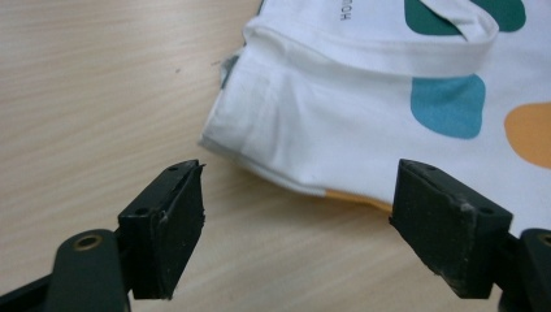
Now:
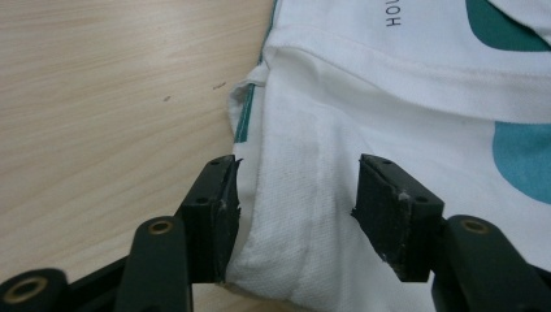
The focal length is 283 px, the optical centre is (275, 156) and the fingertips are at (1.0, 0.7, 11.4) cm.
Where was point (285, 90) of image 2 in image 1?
[254, 57]
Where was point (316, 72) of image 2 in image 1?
[281, 47]
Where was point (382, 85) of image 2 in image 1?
[324, 53]
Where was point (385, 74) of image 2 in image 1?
[327, 46]
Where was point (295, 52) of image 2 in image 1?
[266, 33]
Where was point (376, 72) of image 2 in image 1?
[320, 44]
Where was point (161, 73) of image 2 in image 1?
[174, 55]
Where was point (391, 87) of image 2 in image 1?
[331, 55]
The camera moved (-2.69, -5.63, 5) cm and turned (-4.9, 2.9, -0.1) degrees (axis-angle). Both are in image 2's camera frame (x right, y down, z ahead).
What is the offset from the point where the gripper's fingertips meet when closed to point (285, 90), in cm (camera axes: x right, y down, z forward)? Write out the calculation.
Same point in image 1: (254, 57)
Lens distortion: small
Corrected for the turn = (254, 57) rotated by (4.9, -2.9, 0.1) degrees = (239, 28)
Disparity in y = 28 - 90 = -62 px
Pixels from centre = 28 - 156 = -128 px
Depth = (focal length * move down - pixels from centre * move ahead) / disparity = (283 * (-5.63) - (-128) * 5) / (-62) = (-1593.29 - (-640)) / (-62) = -953.29 / (-62) = 15.4 cm
Right of the camera = (x - centre x) * depth / focal length = (285 - 275) * 15.4 / 283 = 0.5 cm
Down from the camera = (y - centre y) * depth / focal length = (90 - 156) * 15.4 / 283 = -3.6 cm
Offset = (right, down, depth) - fingertips = (0.5, -3.6, 15.4) - (1.0, 0.7, 11.4) = (-0.5, -4.3, 4.0) cm
If I closed now, would that point be between the fingertips? no
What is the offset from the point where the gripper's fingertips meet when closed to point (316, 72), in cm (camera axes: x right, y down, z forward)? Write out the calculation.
Same point in image 1: (281, 47)
Lens distortion: small
Corrected for the turn = (281, 47) rotated by (4.9, -2.9, 0.1) degrees = (267, 18)
Disparity in y = 18 - 72 = -54 px
Pixels from centre = 18 - 156 = -138 px
Depth = (focal length * move down - pixels from centre * move ahead) / disparity = (283 * (-5.63) - (-138) * 5) / (-54) = (-1593.29 - (-690)) / (-54) = -903.29 / (-54) = 16.7 cm
Right of the camera = (x - centre x) * depth / focal length = (316 - 275) * 16.7 / 283 = 2.4 cm
Down from the camera = (y - centre y) * depth / focal length = (72 - 156) * 16.7 / 283 = -5.0 cm
Offset = (right, down, depth) - fingertips = (2.4, -5.0, 16.7) - (1.0, 0.7, 11.4) = (1.4, -5.7, 5.3) cm
If I closed now, would that point be between the fingertips? no
